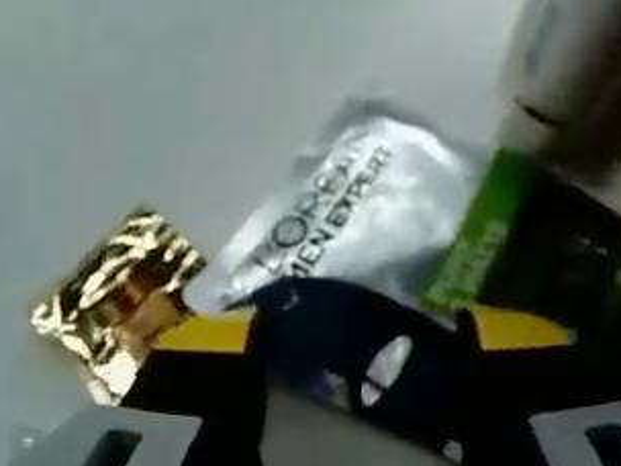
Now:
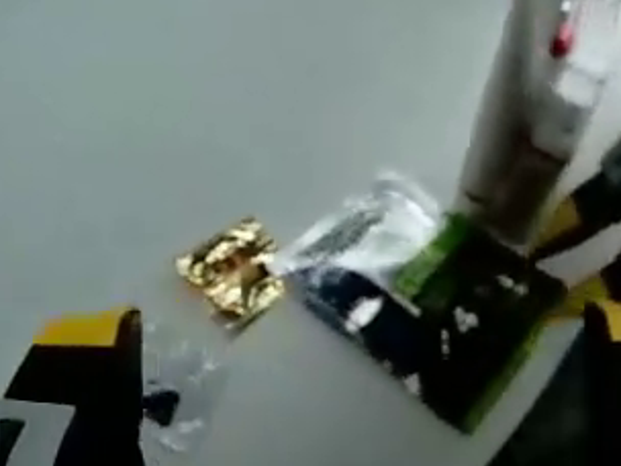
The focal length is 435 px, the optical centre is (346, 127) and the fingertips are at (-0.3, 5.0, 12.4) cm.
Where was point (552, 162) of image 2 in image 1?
out of view
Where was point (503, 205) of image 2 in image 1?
[595, 123]
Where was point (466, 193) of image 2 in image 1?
[525, 107]
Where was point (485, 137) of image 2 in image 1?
[580, 17]
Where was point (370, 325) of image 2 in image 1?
[396, 384]
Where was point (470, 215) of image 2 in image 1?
[532, 148]
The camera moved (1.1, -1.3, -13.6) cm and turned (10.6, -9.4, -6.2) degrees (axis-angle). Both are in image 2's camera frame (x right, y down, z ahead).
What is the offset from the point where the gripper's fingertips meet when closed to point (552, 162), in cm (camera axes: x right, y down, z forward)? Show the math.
In image 1: out of view, so can't triangulate
Estimated depth ≈ 22.1 cm
Right of the camera ≈ 11.4 cm
Down from the camera ≈ 1.9 cm
Offset = (right, down, depth) − fingertips = (11.4, 1.9, 22.1) − (-0.3, 5.0, 12.4) = (11.7, -3.1, 9.7) cm
Is that point where the fingertips would close? no
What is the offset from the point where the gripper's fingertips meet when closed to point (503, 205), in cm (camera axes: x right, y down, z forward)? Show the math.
In image 1: (595, 123)
Lens distortion: significant, but it mostly cancels in the depth
Without the rotation = (595, 123) rotated by (-10.6, 9.4, 6.2) degrees = (702, 244)
Parallax in x = 702 − 503 = 199 px
Pixels from centre = 702 − 346 = 356 px
Depth = (focal length × move right − pixels from centre × move ahead) / parallax = (435 × 1.1 − 356 × (-13.6)) / 199 = (478.5 − (-4841.6)) / 199 = 5320.1 / 199 = 26.7 cm
Right of the camera ≈ 10.2 cm
Down from the camera ≈ 5.1 cm
Offset = (right, down, depth) − fingertips = (10.2, 5.1, 26.7) − (-0.3, 5.0, 12.4) = (10.5, 0.1, 14.3) cm
Is that point where the fingertips would close? no
